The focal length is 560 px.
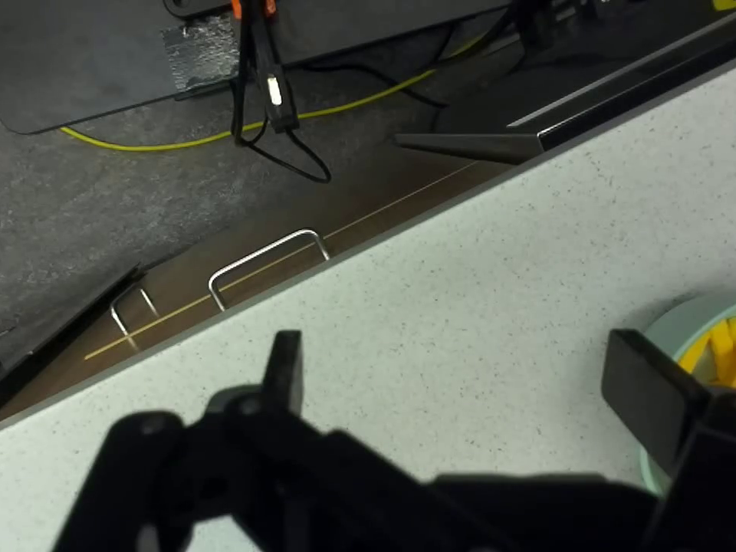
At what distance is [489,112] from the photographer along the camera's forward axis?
72.0 centimetres

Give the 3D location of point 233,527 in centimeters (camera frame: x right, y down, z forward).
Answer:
(-10.2, 19.1, 42.1)

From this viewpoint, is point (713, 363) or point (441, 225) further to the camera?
point (713, 363)

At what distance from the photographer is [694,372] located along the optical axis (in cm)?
41.7

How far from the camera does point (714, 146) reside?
39.0cm

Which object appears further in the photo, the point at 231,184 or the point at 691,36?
the point at 231,184

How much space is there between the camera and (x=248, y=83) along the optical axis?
42.2cm

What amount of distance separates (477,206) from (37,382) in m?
0.52

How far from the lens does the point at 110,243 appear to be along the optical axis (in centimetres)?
130.5

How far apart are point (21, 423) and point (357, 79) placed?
1069 mm

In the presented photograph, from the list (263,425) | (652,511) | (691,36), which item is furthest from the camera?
(691,36)

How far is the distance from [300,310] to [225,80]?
178 mm

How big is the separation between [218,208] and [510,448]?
1.04 metres

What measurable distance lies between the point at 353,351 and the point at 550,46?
303 mm

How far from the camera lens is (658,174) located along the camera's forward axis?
39.0 cm

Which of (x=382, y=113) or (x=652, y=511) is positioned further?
(x=382, y=113)

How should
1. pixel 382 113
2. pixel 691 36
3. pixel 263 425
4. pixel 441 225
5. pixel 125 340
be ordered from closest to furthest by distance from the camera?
pixel 263 425 < pixel 441 225 < pixel 691 36 < pixel 125 340 < pixel 382 113

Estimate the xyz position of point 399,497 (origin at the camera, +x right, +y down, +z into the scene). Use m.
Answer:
(0.005, 0.033, 0.084)

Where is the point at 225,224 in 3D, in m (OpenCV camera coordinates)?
(-0.339, -0.123, 1.321)

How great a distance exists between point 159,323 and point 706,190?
47.4 centimetres

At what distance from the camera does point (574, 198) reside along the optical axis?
0.39 m

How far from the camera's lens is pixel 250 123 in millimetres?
1273

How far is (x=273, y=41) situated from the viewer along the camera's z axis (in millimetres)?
384
